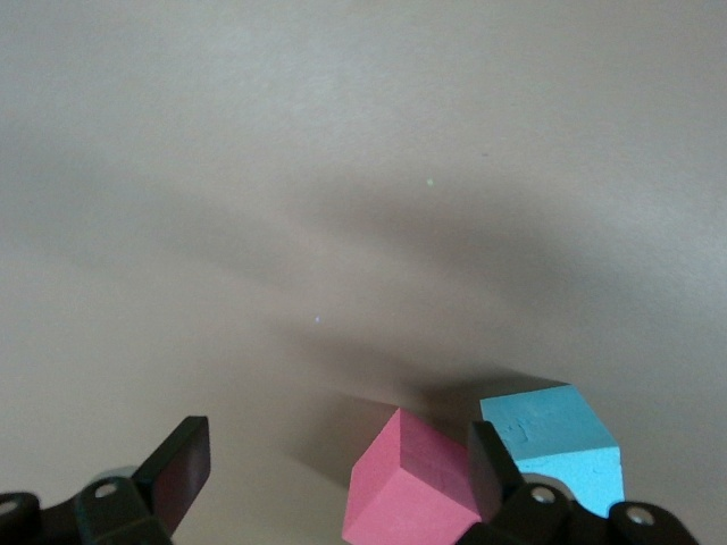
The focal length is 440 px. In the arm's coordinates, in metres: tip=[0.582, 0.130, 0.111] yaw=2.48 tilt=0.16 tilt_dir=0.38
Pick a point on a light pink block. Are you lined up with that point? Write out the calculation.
Light pink block: pixel (410, 494)
Spot straight below the gripper: (365, 334)
Offset right in the image ≈ 0.028 m
Offset up in the image ≈ -0.070 m
Image right, in the arm's axes = (cos(yaw), sin(yaw)) = (cos(2.48), sin(2.48)) = (-0.789, 0.614)
Image up, in the arm's axes = (-sin(yaw), cos(yaw)) = (-0.614, -0.789)
Move = offset right * image right + offset up * image up = 0.028 * (-0.789, 0.614) + (-0.070) * (-0.614, -0.789) = (0.021, 0.072) m
Goal = tip + move = (0.582, 0.130) + (0.021, 0.072) = (0.603, 0.202) m
Distance to move = sqrt(0.021^2 + 0.072^2) = 0.075 m
Lined up (within 0.02 m)? 0.075 >= 0.02, so no
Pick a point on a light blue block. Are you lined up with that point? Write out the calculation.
Light blue block: pixel (553, 436)
Spot straight below the gripper: (365, 334)
Offset right in the image ≈ 0.104 m
Offset up in the image ≈ -0.039 m
Image right, in the arm's axes = (cos(yaw), sin(yaw)) = (cos(2.48), sin(2.48)) = (-0.789, 0.614)
Image up, in the arm's axes = (-sin(yaw), cos(yaw)) = (-0.614, -0.789)
Move = offset right * image right + offset up * image up = 0.104 * (-0.789, 0.614) + (-0.039) * (-0.614, -0.789) = (-0.058, 0.095) m
Goal = tip + move = (0.582, 0.130) + (-0.058, 0.095) = (0.524, 0.225) m
Distance to move = sqrt((-0.058)^2 + 0.095^2) = 0.111 m
Lined up (within 0.02 m)? 0.111 >= 0.02, so no
